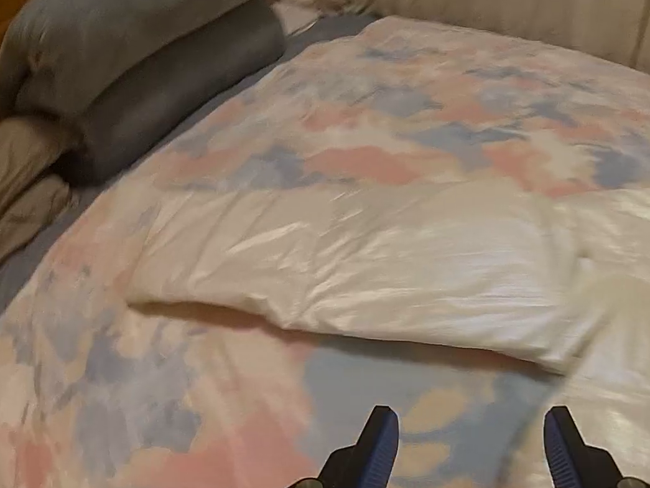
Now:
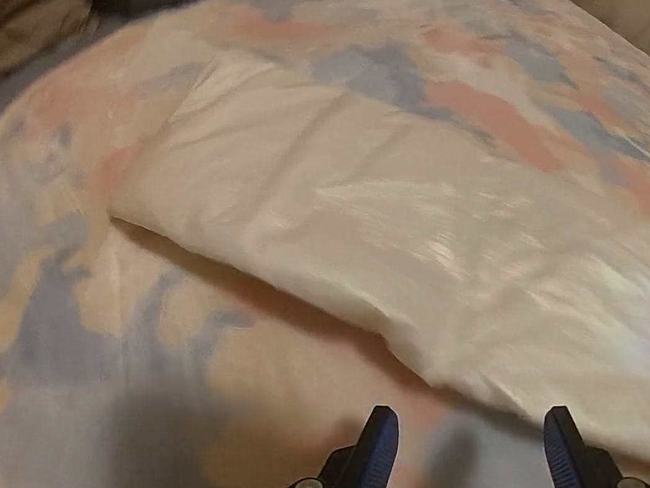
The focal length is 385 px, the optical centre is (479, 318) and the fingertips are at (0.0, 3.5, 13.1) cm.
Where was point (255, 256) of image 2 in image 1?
[193, 291]
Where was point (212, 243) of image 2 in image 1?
[175, 293]
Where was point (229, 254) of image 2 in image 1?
[183, 295]
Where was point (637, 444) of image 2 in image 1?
[436, 335]
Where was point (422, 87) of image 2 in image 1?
[299, 165]
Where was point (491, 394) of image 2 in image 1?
[320, 325]
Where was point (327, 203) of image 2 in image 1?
[230, 255]
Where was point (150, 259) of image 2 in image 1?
[153, 318]
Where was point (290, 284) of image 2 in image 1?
[212, 298]
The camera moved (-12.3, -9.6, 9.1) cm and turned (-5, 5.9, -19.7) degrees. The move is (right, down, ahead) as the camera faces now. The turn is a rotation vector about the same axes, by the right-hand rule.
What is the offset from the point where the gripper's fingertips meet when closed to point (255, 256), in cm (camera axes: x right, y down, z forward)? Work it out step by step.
Same point in image 1: (193, 291)
Lens distortion: too large to triangulate
Depth by eye ≈ 13.1 cm
Right of the camera ≈ -8.8 cm
Down from the camera ≈ -2.4 cm
Offset = (right, down, depth) − fingertips = (-8.8, -2.4, 13.1) − (0.0, 3.5, 13.1) = (-8.8, -5.9, 0.0) cm
Is that point where the fingertips would close? no
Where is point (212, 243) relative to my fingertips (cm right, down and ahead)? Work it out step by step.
Same point in image 1: (175, 293)
Lens distortion: too large to triangulate
Depth by eye ≈ 12.7 cm
Right of the camera ≈ -10.9 cm
Down from the camera ≈ -3.1 cm
Offset = (right, down, depth) − fingertips = (-10.9, -3.1, 12.7) − (0.0, 3.5, 13.1) = (-10.9, -6.6, -0.4) cm
Is that point where the fingertips would close? no
